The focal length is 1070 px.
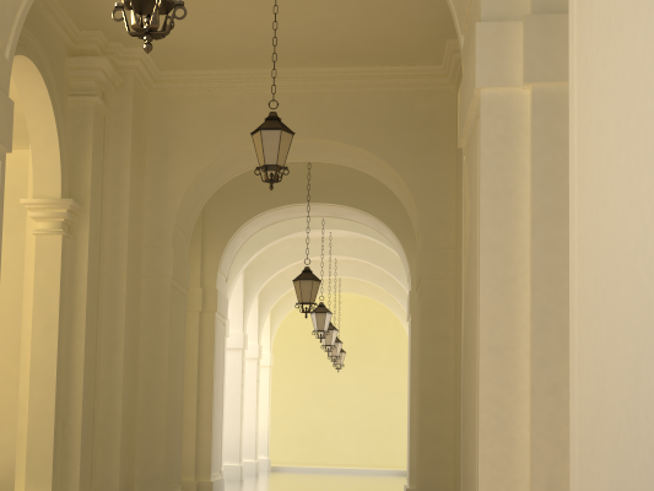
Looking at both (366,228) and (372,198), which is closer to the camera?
(372,198)

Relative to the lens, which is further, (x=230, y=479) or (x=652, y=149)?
(x=230, y=479)

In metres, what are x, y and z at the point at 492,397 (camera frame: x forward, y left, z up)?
(6.66, -1.01, -0.93)

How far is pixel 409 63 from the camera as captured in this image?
1558 centimetres

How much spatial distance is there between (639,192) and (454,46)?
1226 centimetres

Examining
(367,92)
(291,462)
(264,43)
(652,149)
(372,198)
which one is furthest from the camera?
(291,462)

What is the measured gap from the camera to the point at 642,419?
2628mm

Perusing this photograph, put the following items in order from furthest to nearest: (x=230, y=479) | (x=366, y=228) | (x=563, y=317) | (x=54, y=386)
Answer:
(x=230, y=479), (x=366, y=228), (x=54, y=386), (x=563, y=317)

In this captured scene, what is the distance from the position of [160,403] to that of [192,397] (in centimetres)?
442

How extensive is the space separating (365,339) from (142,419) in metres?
27.1

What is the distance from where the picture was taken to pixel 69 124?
556 inches

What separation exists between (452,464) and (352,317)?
27167mm

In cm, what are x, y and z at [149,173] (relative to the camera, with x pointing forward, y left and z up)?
(1580, 263, 106)

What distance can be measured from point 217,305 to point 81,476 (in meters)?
6.91

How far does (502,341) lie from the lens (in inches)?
264

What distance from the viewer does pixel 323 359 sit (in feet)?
137

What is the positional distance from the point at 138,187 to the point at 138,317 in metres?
1.86

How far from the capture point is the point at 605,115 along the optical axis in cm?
316

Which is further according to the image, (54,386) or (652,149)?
(54,386)

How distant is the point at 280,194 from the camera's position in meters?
20.3

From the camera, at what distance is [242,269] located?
1005 inches

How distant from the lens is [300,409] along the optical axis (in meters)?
41.5

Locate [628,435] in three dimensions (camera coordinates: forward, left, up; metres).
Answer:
(2.76, -0.75, -0.48)
